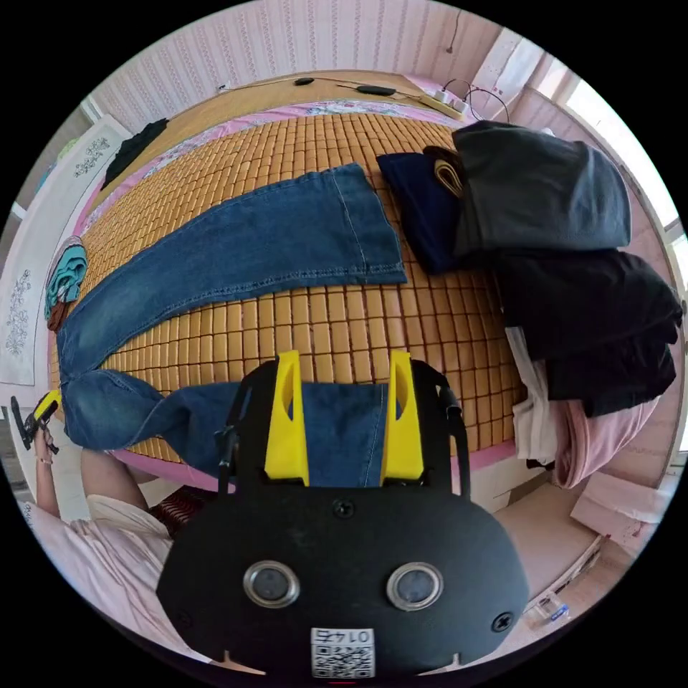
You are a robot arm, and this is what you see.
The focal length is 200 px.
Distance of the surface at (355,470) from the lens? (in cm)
Approximately 24cm.
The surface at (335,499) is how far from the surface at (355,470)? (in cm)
Approximately 23cm.
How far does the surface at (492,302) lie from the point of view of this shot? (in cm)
Approximately 27cm.
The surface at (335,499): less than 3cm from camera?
No.
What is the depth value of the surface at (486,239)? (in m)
Approximately 0.19m.
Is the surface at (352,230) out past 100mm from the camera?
Yes.
